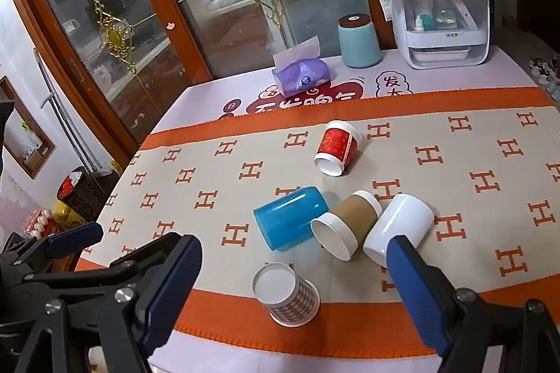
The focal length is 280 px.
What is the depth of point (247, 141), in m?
0.621
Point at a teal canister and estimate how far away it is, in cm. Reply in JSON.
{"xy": [356, 39], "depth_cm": 65.5}
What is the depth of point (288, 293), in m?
0.273
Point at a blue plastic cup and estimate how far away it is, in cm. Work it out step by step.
Position in the image: (284, 220)
Edge pixels: (262, 233), (326, 203)
Size in the image = sqrt((326 - 262)^2 + (233 - 203)^2) = 71 px
True size: about 10.0 cm
Distance from the camera = focal length * true size / size in the image = 280 * 10.0 / 71 = 39.4 cm
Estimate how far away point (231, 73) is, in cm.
95.2
